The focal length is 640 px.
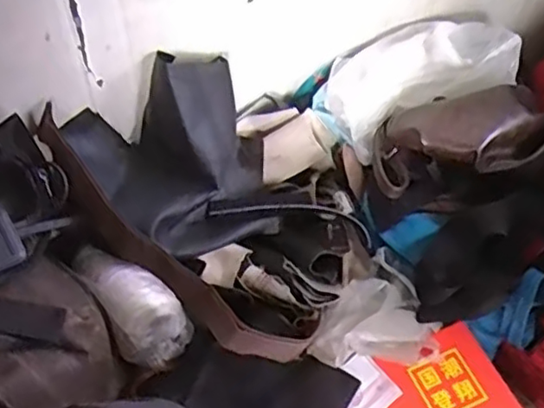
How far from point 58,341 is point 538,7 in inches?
28.65

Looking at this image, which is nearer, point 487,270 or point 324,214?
point 487,270

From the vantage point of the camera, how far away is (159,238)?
2.286 feet

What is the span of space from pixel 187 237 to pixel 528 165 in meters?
0.38

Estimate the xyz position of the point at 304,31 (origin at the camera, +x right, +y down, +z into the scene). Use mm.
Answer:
(37, -197, 731)

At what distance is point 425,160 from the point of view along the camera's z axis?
660 millimetres

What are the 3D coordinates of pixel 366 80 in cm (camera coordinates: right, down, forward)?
(10.9, -14.3, 73.8)

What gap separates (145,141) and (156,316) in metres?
0.20

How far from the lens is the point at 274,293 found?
0.71 meters

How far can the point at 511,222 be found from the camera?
629 mm

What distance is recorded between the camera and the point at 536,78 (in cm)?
89.9

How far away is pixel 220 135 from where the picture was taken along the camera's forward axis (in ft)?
2.38

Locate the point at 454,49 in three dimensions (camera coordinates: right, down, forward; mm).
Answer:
(217, -184, 754)

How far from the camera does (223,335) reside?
62.5cm

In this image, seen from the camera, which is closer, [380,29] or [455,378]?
[455,378]

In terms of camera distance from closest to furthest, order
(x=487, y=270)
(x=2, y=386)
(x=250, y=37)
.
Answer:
(x=2, y=386), (x=487, y=270), (x=250, y=37)

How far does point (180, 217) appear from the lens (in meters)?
0.70

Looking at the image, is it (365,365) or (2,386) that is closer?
(2,386)

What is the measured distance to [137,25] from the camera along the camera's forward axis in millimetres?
622

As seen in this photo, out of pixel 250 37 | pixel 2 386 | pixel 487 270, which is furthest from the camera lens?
pixel 250 37

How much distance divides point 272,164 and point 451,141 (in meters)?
0.21

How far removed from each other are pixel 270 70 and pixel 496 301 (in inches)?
14.16

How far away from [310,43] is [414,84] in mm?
130
